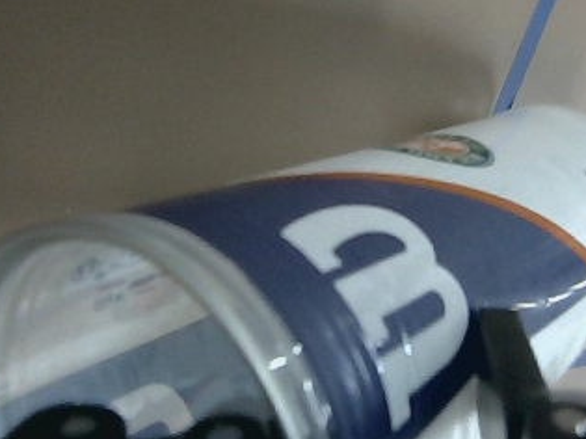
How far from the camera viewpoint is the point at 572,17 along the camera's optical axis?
11.95 inches

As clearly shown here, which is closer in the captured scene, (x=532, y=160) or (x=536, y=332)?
(x=536, y=332)

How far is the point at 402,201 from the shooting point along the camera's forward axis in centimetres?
15.9

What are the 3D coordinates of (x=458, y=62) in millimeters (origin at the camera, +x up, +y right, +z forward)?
(51, 53, 274)

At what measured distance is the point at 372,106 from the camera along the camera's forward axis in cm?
25.9

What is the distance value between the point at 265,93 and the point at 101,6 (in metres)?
0.054

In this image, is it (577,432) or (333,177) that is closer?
(577,432)

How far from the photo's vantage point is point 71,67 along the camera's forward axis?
0.193 meters

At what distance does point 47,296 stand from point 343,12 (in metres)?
0.115

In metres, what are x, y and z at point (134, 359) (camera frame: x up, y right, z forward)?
(-0.028, -0.031, 0.182)

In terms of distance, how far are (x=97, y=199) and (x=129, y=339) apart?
0.046 metres

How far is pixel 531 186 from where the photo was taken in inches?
7.38

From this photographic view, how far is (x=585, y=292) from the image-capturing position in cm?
18.7

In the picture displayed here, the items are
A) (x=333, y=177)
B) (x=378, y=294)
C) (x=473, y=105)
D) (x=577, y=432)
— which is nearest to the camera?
(x=577, y=432)

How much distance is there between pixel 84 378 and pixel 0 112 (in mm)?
59

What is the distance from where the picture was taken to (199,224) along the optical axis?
0.135m

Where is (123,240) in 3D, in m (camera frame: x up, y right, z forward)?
(-0.003, -0.025, 0.134)

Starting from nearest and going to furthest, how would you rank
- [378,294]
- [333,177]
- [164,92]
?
1. [378,294]
2. [333,177]
3. [164,92]

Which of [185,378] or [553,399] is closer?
[553,399]

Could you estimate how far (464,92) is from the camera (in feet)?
0.929

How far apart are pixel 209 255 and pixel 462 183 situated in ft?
0.221

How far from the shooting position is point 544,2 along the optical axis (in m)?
0.289

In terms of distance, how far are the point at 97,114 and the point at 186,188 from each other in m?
0.035
